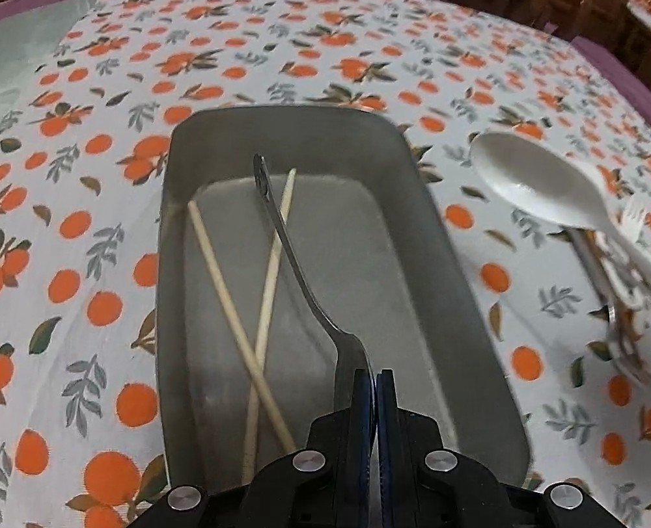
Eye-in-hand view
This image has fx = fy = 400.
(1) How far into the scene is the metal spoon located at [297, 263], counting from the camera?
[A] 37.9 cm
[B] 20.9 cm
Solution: B
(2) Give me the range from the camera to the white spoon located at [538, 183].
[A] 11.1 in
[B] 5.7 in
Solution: B
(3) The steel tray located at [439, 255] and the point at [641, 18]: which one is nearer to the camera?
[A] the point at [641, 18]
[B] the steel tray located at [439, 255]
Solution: B
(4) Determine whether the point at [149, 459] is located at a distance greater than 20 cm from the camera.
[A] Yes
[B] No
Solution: B
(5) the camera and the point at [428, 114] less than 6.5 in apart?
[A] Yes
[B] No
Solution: B
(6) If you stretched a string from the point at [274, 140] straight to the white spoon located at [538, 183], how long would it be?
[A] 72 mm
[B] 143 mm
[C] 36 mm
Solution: B
